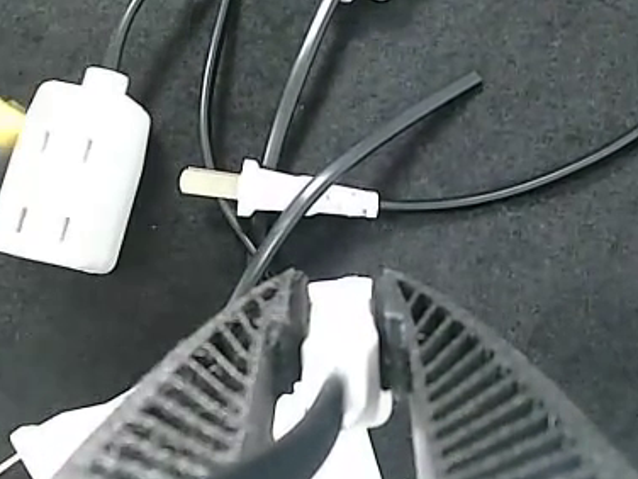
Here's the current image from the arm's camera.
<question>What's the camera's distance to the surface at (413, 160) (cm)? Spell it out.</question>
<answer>twenty-two centimetres</answer>
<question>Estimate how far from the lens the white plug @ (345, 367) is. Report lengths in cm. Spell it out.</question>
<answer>twelve centimetres</answer>
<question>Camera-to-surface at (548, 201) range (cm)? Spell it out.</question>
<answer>twenty-one centimetres</answer>
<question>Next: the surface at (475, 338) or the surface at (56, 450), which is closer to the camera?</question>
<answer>the surface at (475, 338)</answer>
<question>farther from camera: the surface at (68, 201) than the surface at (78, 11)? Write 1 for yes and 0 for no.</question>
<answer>0</answer>
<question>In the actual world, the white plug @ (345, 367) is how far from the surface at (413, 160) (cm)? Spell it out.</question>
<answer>eleven centimetres</answer>
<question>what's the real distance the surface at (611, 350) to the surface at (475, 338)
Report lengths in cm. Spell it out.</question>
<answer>ten centimetres</answer>
